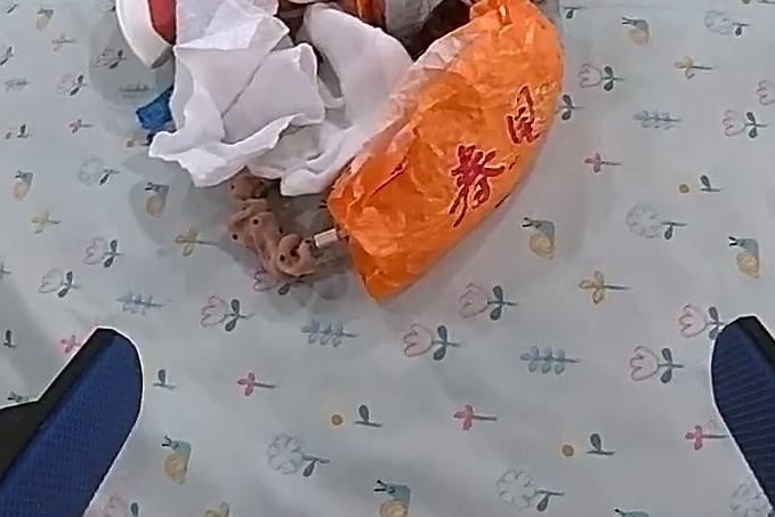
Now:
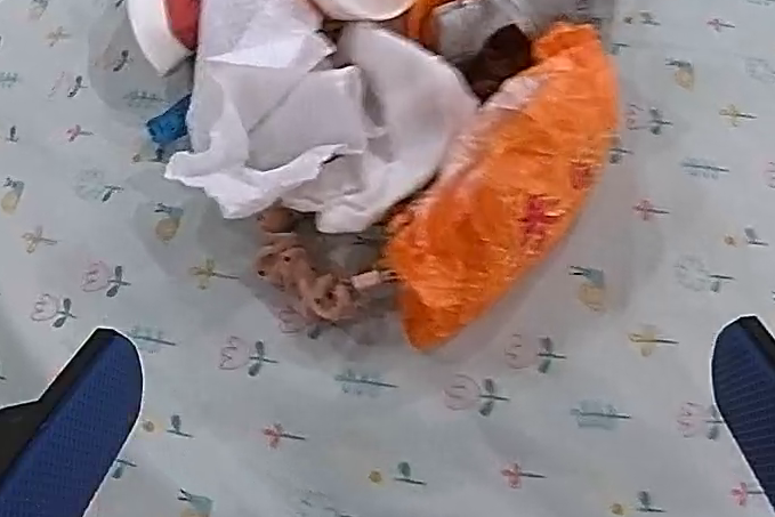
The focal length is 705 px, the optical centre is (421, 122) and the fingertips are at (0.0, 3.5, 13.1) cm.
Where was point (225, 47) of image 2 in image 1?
[195, 35]
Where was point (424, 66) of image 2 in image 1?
[368, 38]
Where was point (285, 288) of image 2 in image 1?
[255, 250]
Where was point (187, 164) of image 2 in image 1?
[168, 143]
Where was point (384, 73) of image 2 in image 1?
[334, 48]
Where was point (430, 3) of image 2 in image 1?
out of view
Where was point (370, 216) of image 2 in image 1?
[325, 177]
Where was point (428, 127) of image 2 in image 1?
[376, 94]
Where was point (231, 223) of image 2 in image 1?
[204, 192]
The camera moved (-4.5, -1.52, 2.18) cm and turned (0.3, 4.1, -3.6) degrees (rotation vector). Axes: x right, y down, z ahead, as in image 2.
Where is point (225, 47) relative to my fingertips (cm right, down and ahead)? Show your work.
In image 1: (195, 35)
Lens distortion: small
With the camera's turn undone = (195, 35) rotated by (-0.3, -4.1, 3.6) degrees = (144, 21)
Shift in x = 144 - 225 = -81 px
Pixels from centre = 144 - 421 = -277 px
Depth = (focal length × move right - pixels from centre × move ahead) / shift = (705 × (-4.5) - (-277) × 2.18) / (-81) = (-3172.5 - (-603.86)) / (-81) = -2568.64 / (-81) = 31.7 cm
Right of the camera ≈ -9.1 cm
Down from the camera ≈ -3.5 cm
Offset = (right, down, depth) - fingertips = (-9.1, -3.5, 31.7) - (0.0, 3.5, 13.1) = (-9.1, -7.0, 18.6) cm
Between the fingers? no
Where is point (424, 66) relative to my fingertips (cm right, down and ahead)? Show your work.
In image 1: (368, 38)
Lens distortion: small
With the camera's turn undone = (368, 38) rotated by (-0.3, -4.1, 3.6) degrees = (322, 36)
Shift in x = 322 - 424 = -102 px
Pixels from centre = 322 - 421 = -99 px
Depth = (focal length × move right - pixels from centre × move ahead) / shift = (705 × (-4.5) - (-99) × 2.18) / (-102) = (-3172.5 - (-215.82)) / (-102) = -2956.68 / (-102) = 29.0 cm
Right of the camera = (x - centre x) × depth / focal length = (424 - 421) × 29.0 / 705 = 0.1 cm
Down from the camera = (y - centre y) × depth / focal length = (66 - 122) × 29.0 / 705 = -2.3 cm
Offset = (right, down, depth) - fingertips = (0.1, -2.3, 29.0) - (0.0, 3.5, 13.1) = (0.1, -5.8, 15.9) cm
Between the fingers? no
